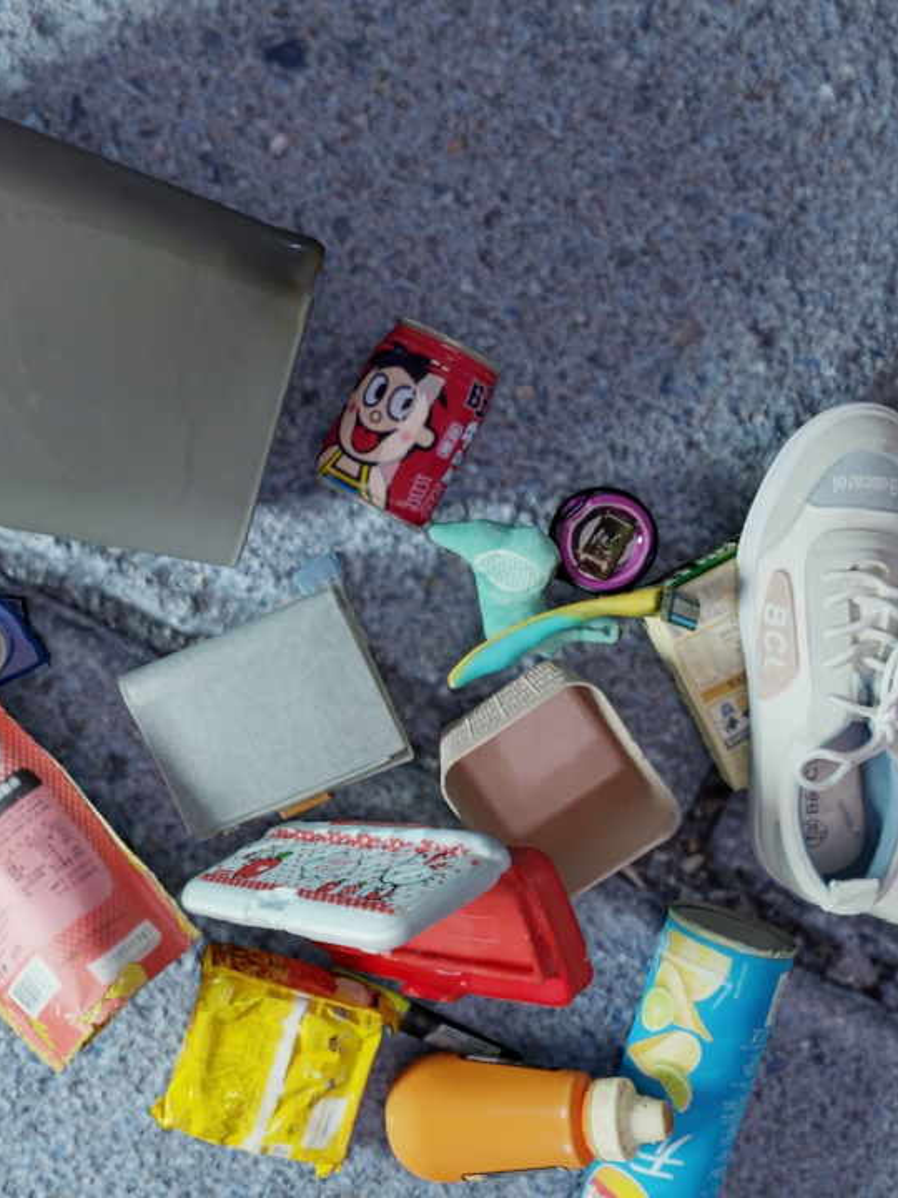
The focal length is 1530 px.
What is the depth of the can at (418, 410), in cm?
77.6
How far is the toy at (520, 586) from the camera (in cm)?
78.6
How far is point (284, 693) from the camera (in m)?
0.790
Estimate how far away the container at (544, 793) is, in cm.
77.4
